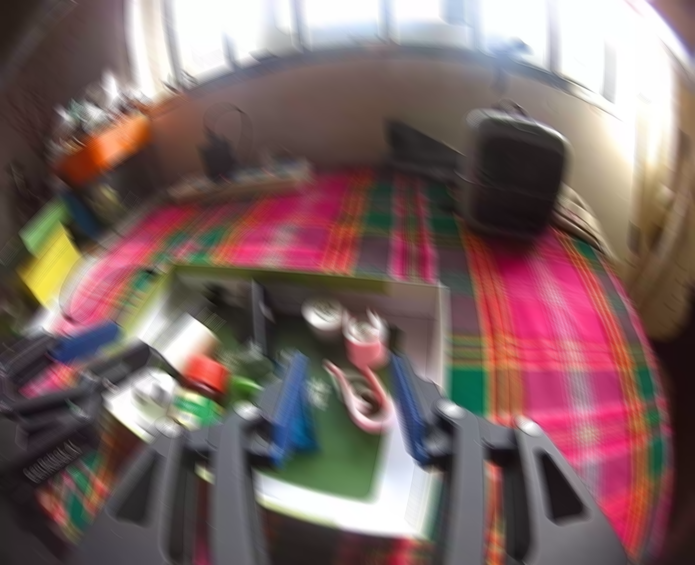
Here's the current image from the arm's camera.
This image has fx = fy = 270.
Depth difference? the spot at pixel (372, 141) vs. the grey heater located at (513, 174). 7.5 inches.
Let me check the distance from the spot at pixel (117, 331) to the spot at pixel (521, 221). 14.5 inches.
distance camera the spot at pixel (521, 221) 8.9 inches.
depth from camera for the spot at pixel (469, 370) 6.3 inches.
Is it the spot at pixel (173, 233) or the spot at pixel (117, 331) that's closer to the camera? The spot at pixel (117, 331).
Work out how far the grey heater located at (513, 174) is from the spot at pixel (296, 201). 10.5 inches.
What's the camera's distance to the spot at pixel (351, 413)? 5.2 inches.
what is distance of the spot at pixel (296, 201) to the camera 13.4 inches.
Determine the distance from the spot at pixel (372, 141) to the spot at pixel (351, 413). 16.0 inches.
